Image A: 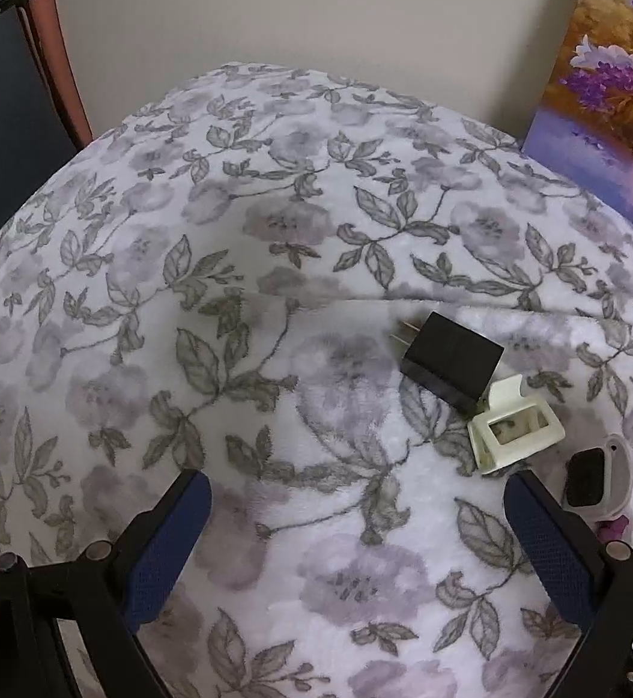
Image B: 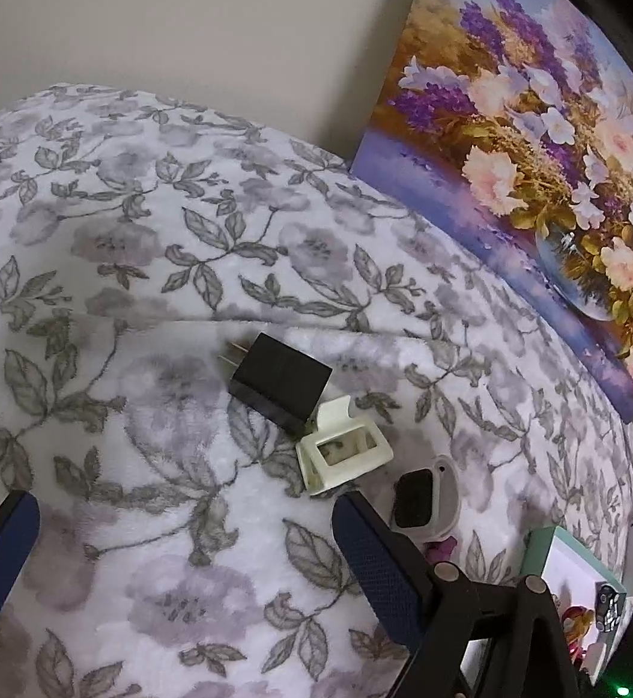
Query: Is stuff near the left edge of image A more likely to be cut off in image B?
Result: Yes.
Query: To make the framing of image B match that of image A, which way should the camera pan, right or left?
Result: Left.
